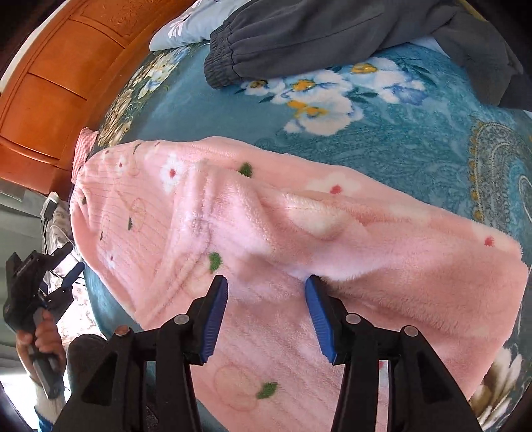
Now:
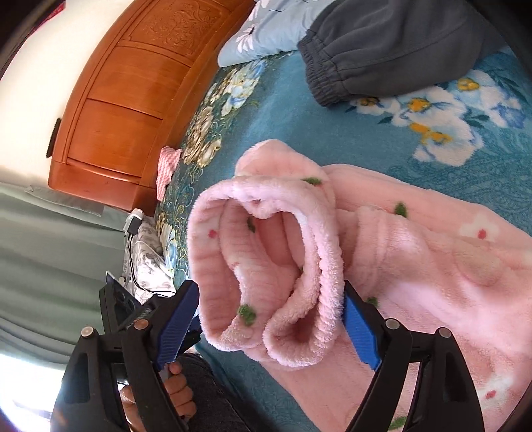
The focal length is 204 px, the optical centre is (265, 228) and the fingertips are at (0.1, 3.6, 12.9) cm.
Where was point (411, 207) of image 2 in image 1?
[256, 166]
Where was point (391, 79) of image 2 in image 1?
[281, 63]
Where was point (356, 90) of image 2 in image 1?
[244, 73]
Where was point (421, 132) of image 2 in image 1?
[297, 108]
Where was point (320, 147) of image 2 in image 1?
[202, 125]
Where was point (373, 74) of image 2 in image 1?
[263, 59]
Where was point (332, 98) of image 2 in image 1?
[222, 81]
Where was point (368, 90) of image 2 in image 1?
[256, 73]
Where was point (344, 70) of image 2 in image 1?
[237, 55]
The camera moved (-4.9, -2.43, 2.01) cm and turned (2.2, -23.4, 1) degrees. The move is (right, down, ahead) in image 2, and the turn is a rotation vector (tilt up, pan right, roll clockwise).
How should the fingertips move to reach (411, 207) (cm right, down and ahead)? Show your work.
In image 1: (256, 166)
Lens distortion: too large to triangulate
Depth by eye ≈ 11.1 cm
Right of the camera ≈ 9.9 cm
Down from the camera ≈ -1.4 cm
From the fingertips = (right, down, depth) - fingertips = (9.9, -1.4, 11.1) - (0.1, 3.6, 12.9) = (9.8, -5.0, -1.8) cm
Is that point where the fingertips would close? no
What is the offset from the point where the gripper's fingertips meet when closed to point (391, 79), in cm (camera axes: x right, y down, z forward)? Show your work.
In image 1: (281, 63)
Lens distortion: too large to triangulate
Depth by eye ≈ 14.0 cm
Right of the camera ≈ 13.4 cm
Down from the camera ≈ -15.8 cm
From the fingertips = (right, down, depth) - fingertips = (13.4, -15.8, 14.0) - (0.1, 3.6, 12.9) = (13.3, -19.4, 1.1) cm
Is that point where the fingertips would close? no
